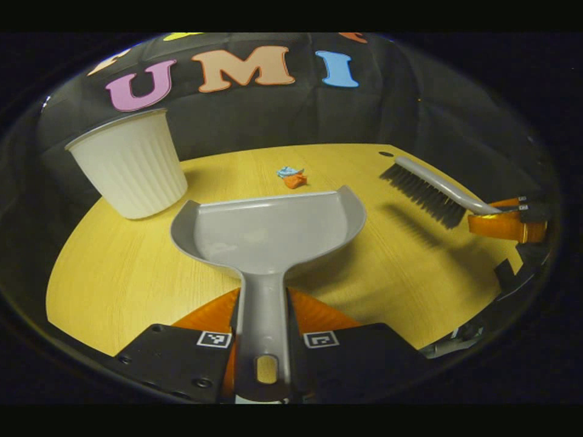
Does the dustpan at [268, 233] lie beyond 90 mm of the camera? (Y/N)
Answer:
Y
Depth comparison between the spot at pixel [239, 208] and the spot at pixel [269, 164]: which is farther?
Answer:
The spot at pixel [269, 164]
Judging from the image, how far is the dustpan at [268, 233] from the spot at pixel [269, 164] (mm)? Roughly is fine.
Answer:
383 mm
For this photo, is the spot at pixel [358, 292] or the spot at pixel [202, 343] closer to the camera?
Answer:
The spot at pixel [202, 343]
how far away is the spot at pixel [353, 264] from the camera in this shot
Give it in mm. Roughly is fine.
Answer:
244 mm
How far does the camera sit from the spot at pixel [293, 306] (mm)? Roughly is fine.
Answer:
110 mm
